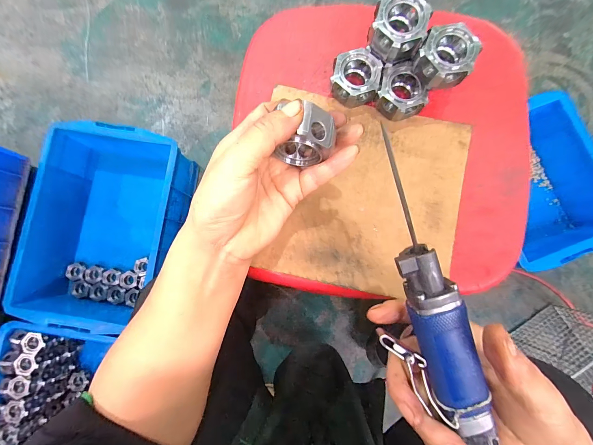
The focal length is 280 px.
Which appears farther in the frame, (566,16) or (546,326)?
(566,16)

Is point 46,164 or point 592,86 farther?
point 592,86

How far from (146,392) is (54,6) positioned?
1.192 m

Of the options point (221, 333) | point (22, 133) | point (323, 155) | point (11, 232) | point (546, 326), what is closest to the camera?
point (323, 155)

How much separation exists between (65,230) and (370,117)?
2.702 ft

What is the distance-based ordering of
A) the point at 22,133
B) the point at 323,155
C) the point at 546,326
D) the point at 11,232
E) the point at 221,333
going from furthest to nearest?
the point at 22,133 → the point at 546,326 → the point at 11,232 → the point at 221,333 → the point at 323,155

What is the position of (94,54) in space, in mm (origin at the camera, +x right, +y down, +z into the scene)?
(-608, -505, 840)

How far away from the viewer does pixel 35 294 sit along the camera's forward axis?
660 mm

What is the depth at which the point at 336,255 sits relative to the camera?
0.855 ft

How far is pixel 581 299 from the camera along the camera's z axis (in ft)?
2.472

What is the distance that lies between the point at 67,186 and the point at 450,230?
85.5 cm

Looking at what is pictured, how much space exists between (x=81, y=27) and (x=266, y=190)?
106.2cm

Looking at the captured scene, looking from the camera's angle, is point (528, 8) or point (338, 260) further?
point (528, 8)

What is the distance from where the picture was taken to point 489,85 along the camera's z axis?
28.9 cm

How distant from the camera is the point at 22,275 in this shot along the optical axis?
628 millimetres

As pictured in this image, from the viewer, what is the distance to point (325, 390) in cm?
44.7

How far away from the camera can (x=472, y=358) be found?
0.168 m

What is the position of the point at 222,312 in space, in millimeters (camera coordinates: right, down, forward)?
(-58, 71, 220)

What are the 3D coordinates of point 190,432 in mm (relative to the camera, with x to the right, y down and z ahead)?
(-96, 191, 254)

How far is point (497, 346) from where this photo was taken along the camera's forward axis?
0.146 m

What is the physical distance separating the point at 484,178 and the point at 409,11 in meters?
0.166

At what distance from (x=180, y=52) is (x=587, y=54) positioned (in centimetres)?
121.4

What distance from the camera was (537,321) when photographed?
72.8cm
